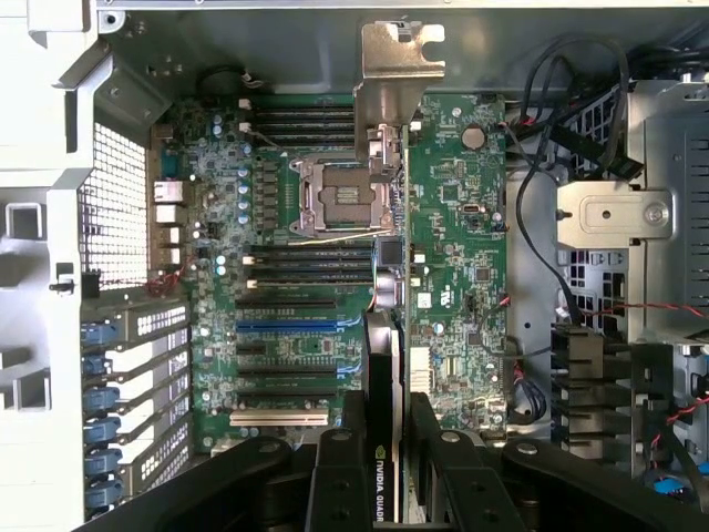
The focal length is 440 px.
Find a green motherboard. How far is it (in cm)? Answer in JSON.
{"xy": [279, 294], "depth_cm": 39.0}
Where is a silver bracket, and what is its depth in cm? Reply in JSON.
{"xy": [604, 215], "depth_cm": 31.4}
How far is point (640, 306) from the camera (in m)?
0.314
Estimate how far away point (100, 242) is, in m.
0.279
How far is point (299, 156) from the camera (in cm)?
38.8
